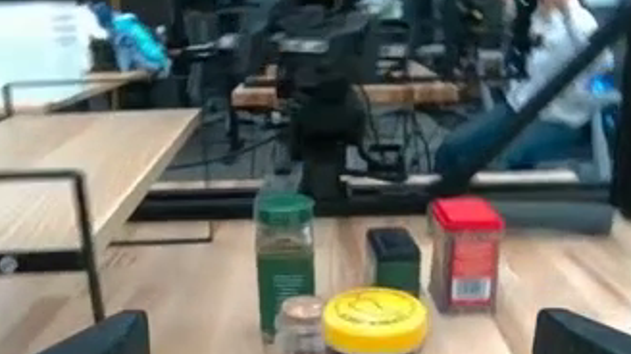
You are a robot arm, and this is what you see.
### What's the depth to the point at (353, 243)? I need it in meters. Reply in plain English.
Roughly 0.685 m.

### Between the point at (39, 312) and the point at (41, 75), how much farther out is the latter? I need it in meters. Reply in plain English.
Depth difference is 1.842 m.

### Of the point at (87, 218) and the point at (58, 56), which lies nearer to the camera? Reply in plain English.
The point at (87, 218) sits closer.

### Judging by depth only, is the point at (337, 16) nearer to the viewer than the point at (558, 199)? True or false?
true

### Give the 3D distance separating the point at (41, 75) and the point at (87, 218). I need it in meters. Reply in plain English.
Close to 2.344 m.

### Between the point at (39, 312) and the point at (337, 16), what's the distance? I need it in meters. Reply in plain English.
My estimate is 0.381 m.

